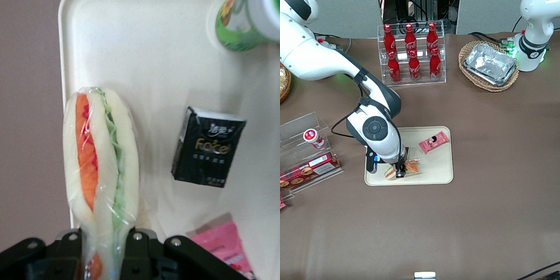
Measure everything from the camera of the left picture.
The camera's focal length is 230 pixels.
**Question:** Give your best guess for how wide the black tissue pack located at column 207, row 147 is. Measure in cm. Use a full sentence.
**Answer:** In reality, the black tissue pack located at column 207, row 147 is 5.3cm wide.

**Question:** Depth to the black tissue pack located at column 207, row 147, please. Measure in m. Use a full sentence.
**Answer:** The black tissue pack located at column 207, row 147 has a depth from the camera of 0.210m.

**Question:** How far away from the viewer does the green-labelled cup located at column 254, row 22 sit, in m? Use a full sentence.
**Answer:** The camera is separated from the green-labelled cup located at column 254, row 22 by 0.146m.

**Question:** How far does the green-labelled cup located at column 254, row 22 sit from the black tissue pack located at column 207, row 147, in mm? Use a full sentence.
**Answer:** The Euclidean distance from the black tissue pack located at column 207, row 147 to the green-labelled cup located at column 254, row 22 measures 106mm.

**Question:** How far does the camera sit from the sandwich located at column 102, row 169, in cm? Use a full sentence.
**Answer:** The depth of the sandwich located at column 102, row 169 is 13.1cm.

